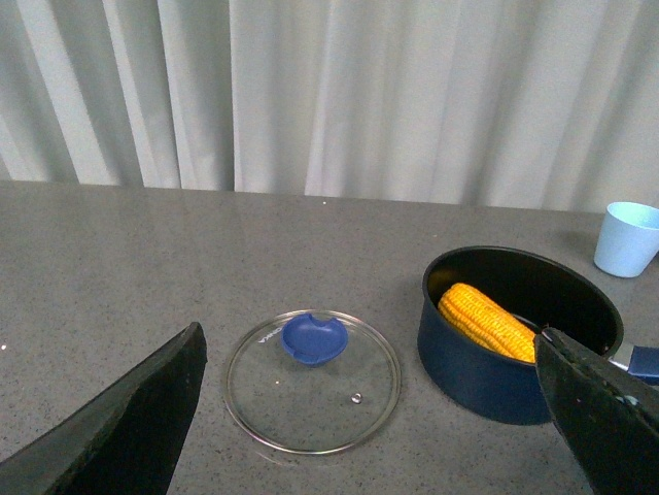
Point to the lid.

<311, 382>

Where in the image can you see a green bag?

I'd need a view that shows the green bag, and this one doesn't.

